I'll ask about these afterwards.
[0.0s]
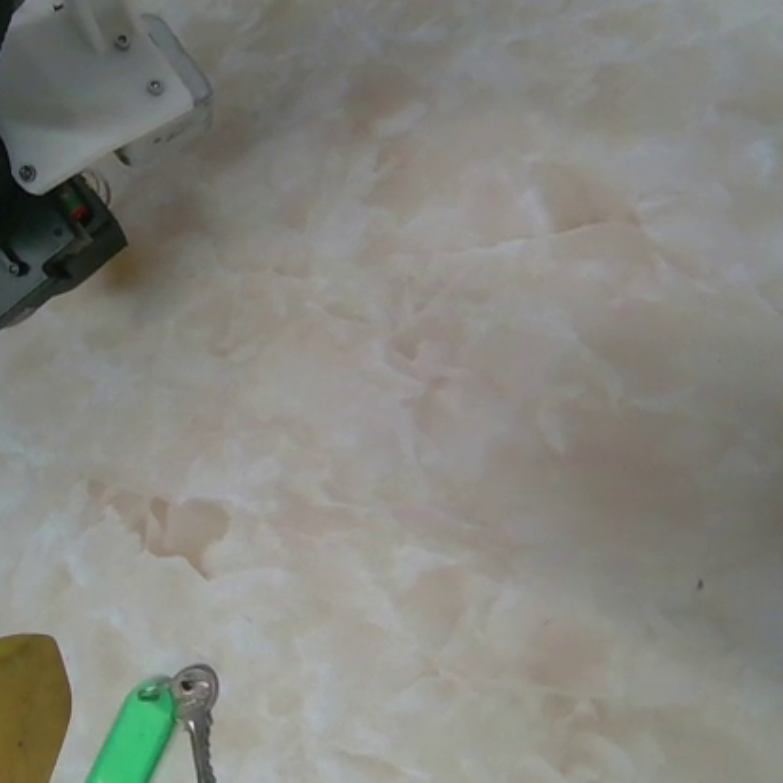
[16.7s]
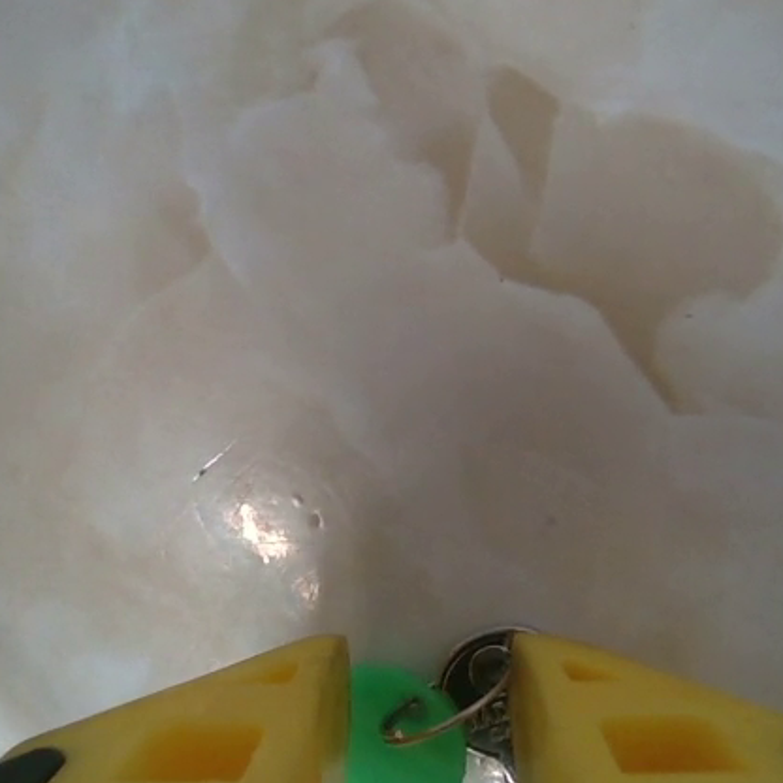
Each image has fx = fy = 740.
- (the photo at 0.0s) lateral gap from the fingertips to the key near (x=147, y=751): left by 3.7 inches
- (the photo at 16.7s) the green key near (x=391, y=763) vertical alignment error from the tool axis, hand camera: down by 0.4 inches
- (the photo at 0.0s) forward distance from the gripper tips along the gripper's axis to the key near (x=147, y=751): 3.9 inches
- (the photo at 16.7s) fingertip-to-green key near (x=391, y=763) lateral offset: left by 0.2 inches
